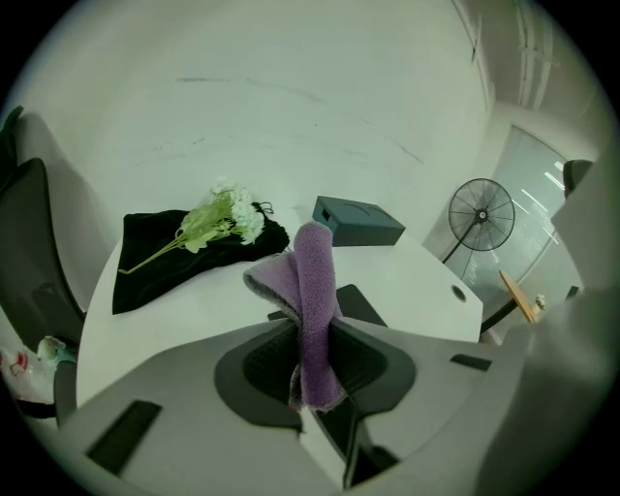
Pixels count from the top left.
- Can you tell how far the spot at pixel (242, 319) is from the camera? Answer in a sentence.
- From the viewpoint of this photo, the spot at pixel (242, 319) is 17.2 centimeters away.
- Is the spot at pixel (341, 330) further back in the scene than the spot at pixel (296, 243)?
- No
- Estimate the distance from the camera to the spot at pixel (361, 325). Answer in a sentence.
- Looking through the camera, the spot at pixel (361, 325) is about 8.2 centimeters away.
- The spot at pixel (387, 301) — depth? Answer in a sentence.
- Measured from the camera, the spot at pixel (387, 301) is 25.3 centimeters away.
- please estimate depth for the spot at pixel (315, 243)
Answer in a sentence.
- In this image, the depth of the spot at pixel (315, 243) is roughly 10.2 centimeters.
